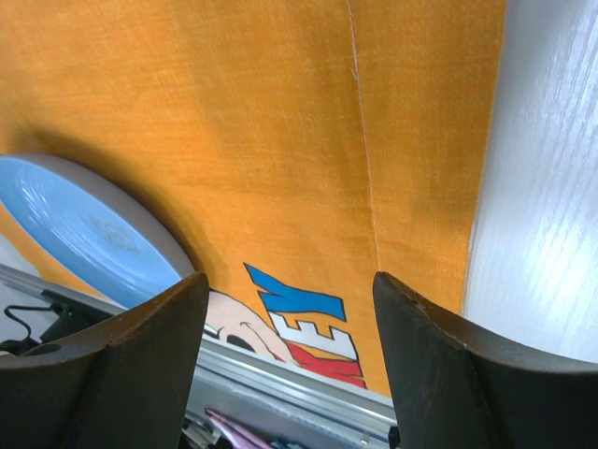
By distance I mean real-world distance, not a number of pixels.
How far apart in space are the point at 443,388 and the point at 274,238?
153 mm

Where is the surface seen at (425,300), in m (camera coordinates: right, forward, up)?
(0.038, 0.110, -0.022)

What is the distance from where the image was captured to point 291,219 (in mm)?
203

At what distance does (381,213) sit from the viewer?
17.2cm

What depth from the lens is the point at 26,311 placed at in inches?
25.07

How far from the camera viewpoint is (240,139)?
7.00 inches

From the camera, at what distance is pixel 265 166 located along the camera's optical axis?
0.18 meters

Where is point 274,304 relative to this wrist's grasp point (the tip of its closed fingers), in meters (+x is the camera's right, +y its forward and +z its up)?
(-0.015, 0.136, -0.039)

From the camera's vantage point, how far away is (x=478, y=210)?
14.9cm

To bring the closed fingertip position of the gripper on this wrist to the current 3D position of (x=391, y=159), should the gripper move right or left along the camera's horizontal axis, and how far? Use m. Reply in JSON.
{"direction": "right", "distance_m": 0.042}

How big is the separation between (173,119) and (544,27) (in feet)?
0.52

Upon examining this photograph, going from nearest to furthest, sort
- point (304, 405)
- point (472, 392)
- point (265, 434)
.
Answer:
point (472, 392)
point (304, 405)
point (265, 434)

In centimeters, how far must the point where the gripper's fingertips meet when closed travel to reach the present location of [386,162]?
6.2

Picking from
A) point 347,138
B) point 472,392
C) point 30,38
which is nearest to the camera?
point 472,392

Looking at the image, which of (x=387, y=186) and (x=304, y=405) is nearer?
(x=387, y=186)

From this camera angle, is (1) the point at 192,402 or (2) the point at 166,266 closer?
(2) the point at 166,266

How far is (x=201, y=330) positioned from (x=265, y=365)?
0.29 metres

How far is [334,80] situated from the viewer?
5.34 inches

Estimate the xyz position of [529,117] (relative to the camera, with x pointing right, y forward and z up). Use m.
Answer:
(0.074, 0.117, 0.036)

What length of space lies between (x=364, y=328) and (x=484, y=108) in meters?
0.17

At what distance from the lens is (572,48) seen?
10.0 centimetres

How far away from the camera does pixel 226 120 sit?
6.80 inches

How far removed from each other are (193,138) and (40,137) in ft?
0.48

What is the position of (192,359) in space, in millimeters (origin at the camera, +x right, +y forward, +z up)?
(-37, 125, -45)

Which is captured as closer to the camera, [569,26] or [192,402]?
[569,26]

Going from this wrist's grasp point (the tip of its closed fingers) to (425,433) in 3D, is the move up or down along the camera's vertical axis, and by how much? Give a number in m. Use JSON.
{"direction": "down", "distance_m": 0.031}

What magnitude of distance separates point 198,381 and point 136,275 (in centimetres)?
29.2
